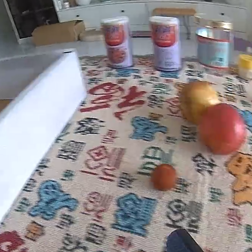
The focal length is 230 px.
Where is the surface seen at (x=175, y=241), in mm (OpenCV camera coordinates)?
(26, 52, 98)

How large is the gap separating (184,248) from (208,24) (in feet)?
1.564

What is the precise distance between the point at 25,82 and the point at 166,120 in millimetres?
292

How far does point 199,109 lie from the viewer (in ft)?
1.078

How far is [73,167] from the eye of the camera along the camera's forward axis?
0.302 m

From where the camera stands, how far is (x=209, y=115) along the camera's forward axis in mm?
296

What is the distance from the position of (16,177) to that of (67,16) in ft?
9.997

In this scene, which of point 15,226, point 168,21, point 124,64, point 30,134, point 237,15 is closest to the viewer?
point 15,226

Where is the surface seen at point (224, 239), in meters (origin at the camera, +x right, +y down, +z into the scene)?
(0.109, 0.109, 0.206)

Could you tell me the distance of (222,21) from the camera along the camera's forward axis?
17.06 inches

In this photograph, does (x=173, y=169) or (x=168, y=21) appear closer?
(x=173, y=169)

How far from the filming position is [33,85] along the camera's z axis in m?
0.296

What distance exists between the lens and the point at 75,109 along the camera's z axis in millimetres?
416

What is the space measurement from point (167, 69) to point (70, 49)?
223 millimetres

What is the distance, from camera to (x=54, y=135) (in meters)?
0.352

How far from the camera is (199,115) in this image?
1.094 ft

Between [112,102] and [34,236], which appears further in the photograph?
[112,102]

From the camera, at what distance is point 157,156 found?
1.010 ft

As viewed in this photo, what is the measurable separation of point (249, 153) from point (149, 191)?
0.527ft

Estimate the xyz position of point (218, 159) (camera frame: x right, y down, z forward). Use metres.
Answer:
(0.128, 0.039, 0.297)

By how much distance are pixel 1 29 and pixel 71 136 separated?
4471 millimetres

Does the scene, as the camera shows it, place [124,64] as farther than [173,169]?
Yes

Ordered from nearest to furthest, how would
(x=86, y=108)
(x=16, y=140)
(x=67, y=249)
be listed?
1. (x=67, y=249)
2. (x=16, y=140)
3. (x=86, y=108)
